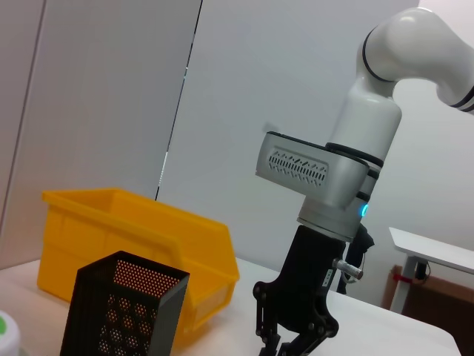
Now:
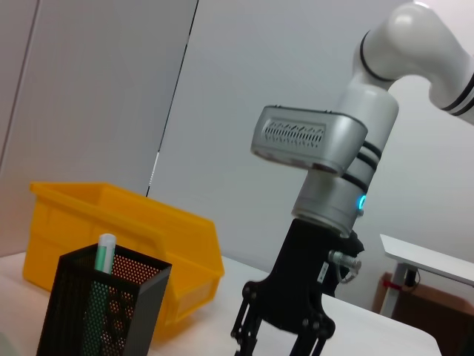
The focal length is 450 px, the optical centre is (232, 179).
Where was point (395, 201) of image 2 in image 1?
[403, 193]
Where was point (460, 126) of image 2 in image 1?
[467, 116]
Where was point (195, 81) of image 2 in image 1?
[202, 81]
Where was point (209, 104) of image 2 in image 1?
[217, 104]
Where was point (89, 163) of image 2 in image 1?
[100, 168]
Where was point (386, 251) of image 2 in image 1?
[396, 244]
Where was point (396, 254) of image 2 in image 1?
[406, 248]
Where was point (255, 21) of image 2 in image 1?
[261, 18]
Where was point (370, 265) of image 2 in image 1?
[380, 259]
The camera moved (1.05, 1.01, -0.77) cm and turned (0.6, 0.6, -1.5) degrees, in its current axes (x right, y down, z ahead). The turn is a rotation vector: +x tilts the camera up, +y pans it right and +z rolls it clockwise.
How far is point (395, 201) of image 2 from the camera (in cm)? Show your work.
In image 1: (403, 193)
Lens distortion: small
Corrected for the turn = (403, 193) rotated by (-0.6, -0.6, 1.5) degrees = (397, 202)
Shift in x = 397 - 395 = 2 px, too small to triangulate
Estimated depth ≈ 256.3 cm
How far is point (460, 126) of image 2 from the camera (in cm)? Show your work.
In image 1: (467, 116)
Lens distortion: small
Corrected for the turn = (467, 116) rotated by (-0.6, -0.6, 1.5) degrees = (462, 127)
Shift in x = 462 - 460 = 2 px, too small to triangulate
Estimated depth ≈ 247.8 cm
